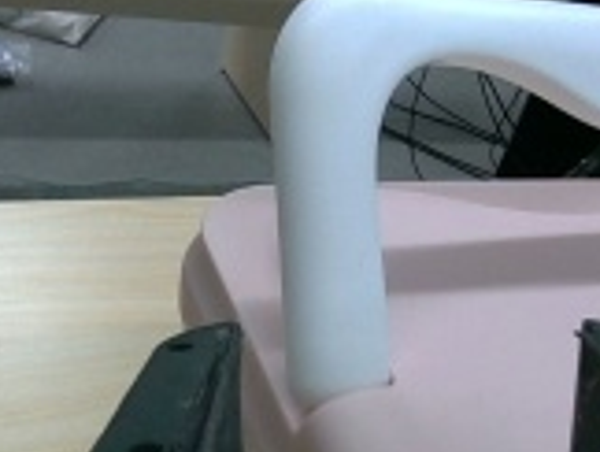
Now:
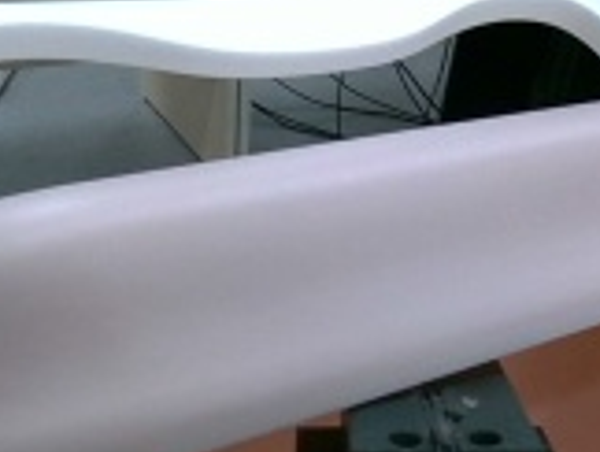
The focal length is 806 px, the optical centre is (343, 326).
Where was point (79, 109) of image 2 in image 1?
[157, 69]
